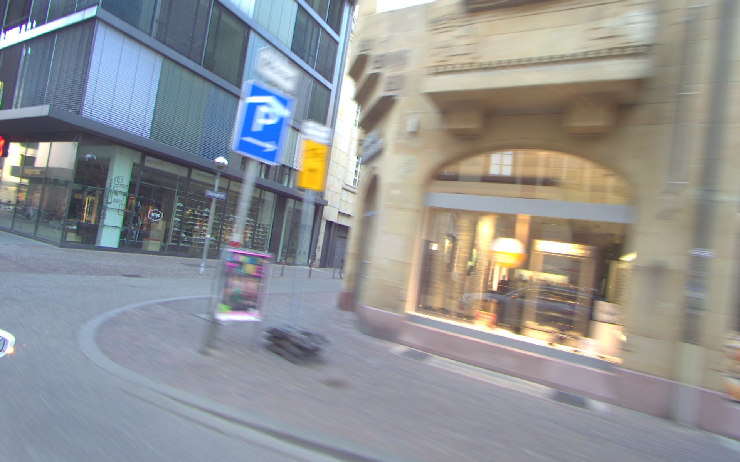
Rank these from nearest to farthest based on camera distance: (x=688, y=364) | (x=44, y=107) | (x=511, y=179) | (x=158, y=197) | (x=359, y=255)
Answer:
(x=688, y=364), (x=511, y=179), (x=359, y=255), (x=44, y=107), (x=158, y=197)

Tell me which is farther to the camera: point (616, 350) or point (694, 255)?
point (616, 350)

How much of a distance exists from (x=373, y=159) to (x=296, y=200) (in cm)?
1467

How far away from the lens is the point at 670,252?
4848 millimetres

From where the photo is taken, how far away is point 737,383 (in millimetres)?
4581

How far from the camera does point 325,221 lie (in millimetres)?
24869

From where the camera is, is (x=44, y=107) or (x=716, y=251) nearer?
(x=716, y=251)

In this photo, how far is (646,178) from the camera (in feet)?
16.5

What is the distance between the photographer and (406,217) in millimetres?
6671

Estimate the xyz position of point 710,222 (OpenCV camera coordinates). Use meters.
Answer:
(4.06, -0.22, 4.56)

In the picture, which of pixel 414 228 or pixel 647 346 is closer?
pixel 647 346

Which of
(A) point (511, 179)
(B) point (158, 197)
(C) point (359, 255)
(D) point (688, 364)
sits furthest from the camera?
(B) point (158, 197)

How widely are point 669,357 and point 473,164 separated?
172 inches

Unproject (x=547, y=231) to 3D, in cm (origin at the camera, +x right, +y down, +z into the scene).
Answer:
(608, -31, 1315)

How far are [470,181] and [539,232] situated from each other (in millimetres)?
6117

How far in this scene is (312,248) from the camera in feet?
78.4

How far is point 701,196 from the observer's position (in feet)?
15.6

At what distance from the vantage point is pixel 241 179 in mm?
17851

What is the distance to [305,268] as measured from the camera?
2288 cm

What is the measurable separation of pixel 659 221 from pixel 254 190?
18.1 m

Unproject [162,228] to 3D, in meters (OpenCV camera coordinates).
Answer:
(-9.24, -0.54, 16.78)

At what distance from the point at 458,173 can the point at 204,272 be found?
8.73 meters

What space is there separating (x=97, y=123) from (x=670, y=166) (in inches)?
619
